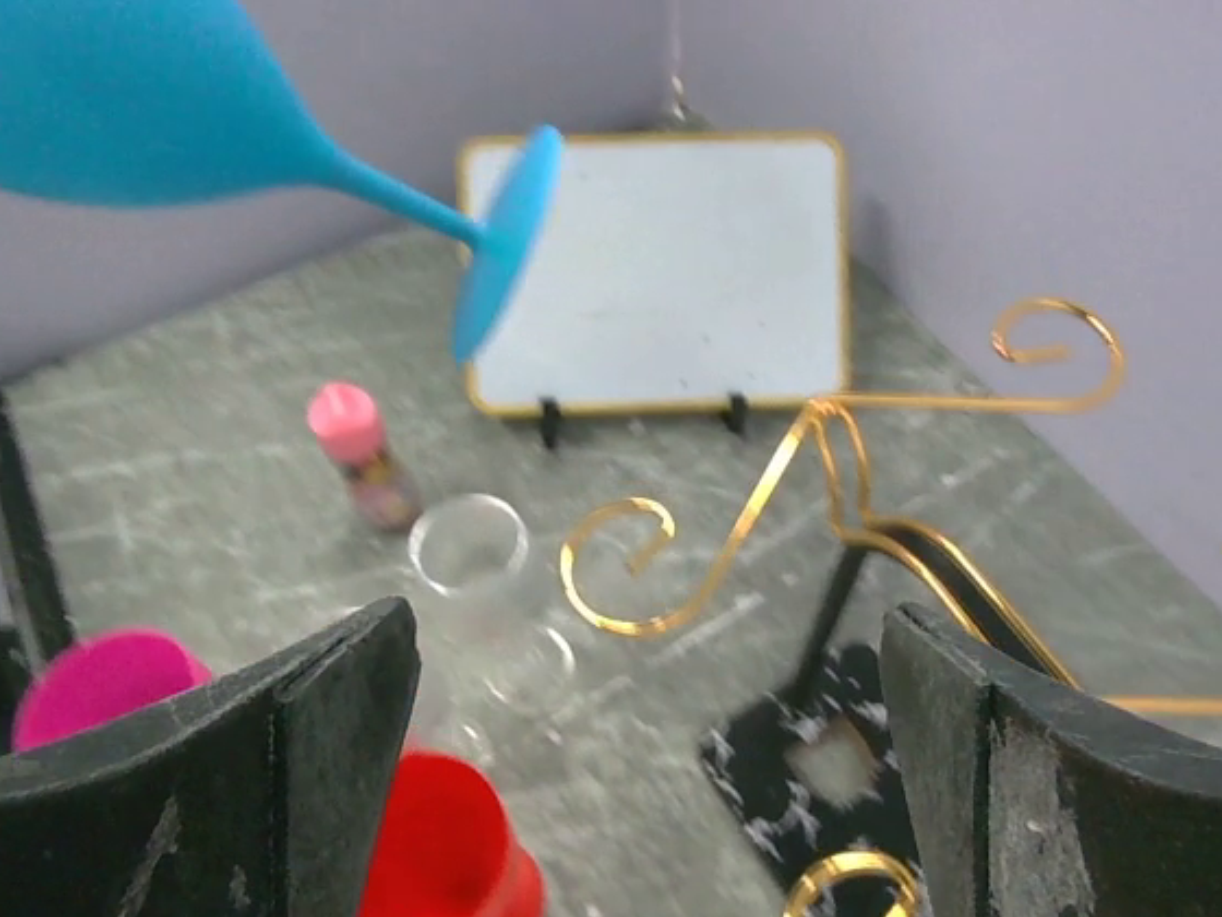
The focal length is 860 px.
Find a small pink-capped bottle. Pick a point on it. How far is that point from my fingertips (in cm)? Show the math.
Where the fingertips would meet: pixel (664, 610), depth ~ 14.9 cm
Small pink-capped bottle: pixel (343, 415), depth ~ 54.2 cm
Ahead = object depth - fingertip depth = 54.2 - 14.9 = 39.3 cm
Right of the fingertips ~ -21.1 cm
Down from the fingertips ~ -7.9 cm
Total distance = sqrt(ahead**2 + right**2 + down**2) = sqrt(39.3**2 + (-21.1)**2 + (-7.9)**2) = 45.3 cm
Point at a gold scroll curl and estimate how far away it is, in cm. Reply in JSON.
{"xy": [1007, 405], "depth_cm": 69.0}
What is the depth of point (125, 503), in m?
0.66
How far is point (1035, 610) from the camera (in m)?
0.62
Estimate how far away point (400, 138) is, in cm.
79.5
